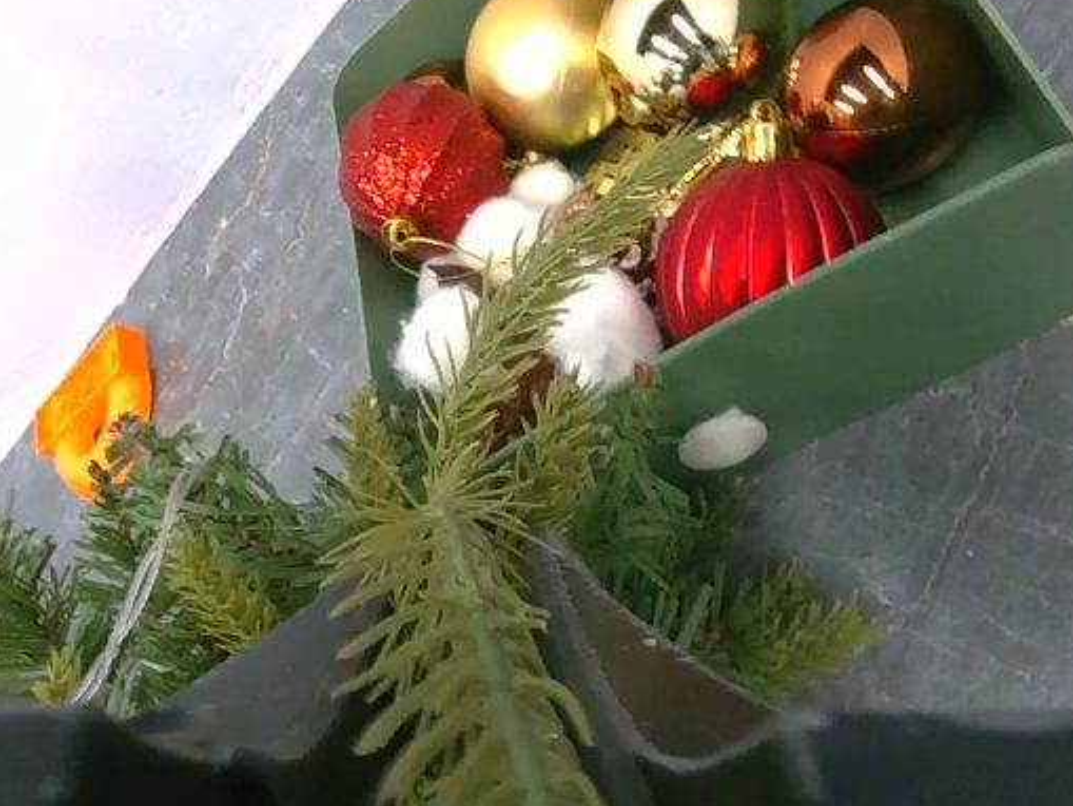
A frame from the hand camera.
If only the right half of the picture were kept, would the part of the green ornament box located at <998, 252> be cropped out? Answer: no
Measuring each object's horizontal distance from the right edge of the image, which is closer, the gold ball located at <700, 7> or the copper ball located at <886, 72>? Answer: the copper ball
Seen from the camera, does reaching the red glitter ball located at <422, 165> from its left put the hand between the copper ball located at <886, 72> and the red glitter ball located at <422, 165>? Answer: no
